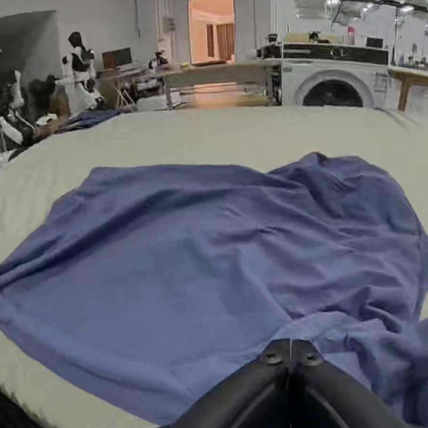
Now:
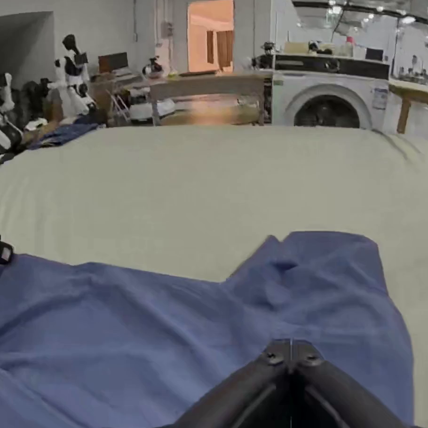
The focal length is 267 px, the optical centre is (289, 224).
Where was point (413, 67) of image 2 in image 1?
[413, 55]
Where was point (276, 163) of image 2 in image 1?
[296, 131]
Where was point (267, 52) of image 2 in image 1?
[271, 43]
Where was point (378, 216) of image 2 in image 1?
[383, 163]
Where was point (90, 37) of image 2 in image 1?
[93, 34]
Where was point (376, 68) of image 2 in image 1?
[376, 54]
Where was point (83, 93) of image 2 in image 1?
[90, 88]
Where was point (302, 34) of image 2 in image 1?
[302, 24]
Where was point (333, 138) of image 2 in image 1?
[341, 114]
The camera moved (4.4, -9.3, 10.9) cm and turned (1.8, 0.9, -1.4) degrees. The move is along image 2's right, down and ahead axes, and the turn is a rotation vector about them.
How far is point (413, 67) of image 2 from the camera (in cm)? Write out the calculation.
Match in image 1: (413, 55)
Lens distortion: too large to triangulate
Depth ≈ 635.1 cm
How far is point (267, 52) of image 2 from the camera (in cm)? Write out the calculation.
Match in image 1: (271, 43)
Lens distortion: too large to triangulate
Depth ≈ 237.0 cm
